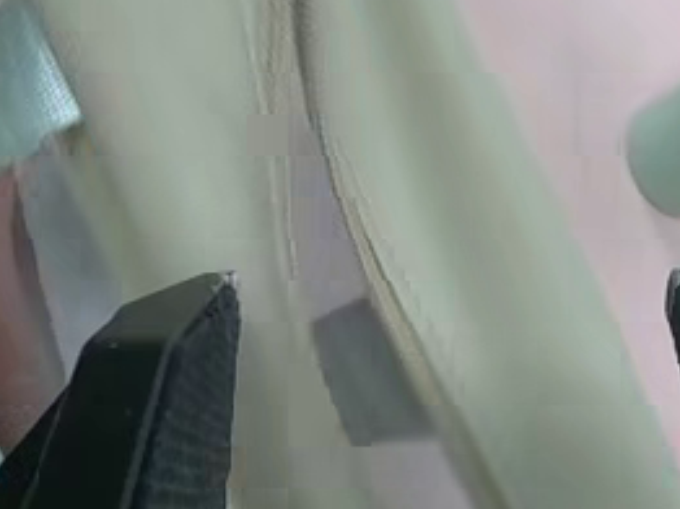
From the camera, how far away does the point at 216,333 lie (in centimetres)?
9.2

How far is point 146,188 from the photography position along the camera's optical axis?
0.378 feet

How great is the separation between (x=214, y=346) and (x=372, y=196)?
0.06m

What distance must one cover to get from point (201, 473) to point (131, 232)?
0.129 ft

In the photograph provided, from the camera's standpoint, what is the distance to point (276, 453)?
4.62 inches

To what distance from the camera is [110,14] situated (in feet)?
0.39

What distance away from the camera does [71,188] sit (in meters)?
0.12

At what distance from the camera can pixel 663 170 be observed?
41.0 cm

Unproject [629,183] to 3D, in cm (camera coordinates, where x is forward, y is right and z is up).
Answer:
(42.0, 12.0, 3.0)

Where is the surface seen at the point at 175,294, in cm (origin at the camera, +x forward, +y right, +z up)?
(9.3, -1.5, -0.4)

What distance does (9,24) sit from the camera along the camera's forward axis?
12.1 centimetres

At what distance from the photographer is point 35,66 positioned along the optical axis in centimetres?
11.9

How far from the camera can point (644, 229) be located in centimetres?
41.7

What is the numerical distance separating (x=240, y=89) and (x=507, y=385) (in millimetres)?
51

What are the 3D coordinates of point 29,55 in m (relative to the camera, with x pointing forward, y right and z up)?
(0.119, -0.036, 0.023)

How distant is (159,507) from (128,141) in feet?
0.18

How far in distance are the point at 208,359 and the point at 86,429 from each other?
1.7 centimetres
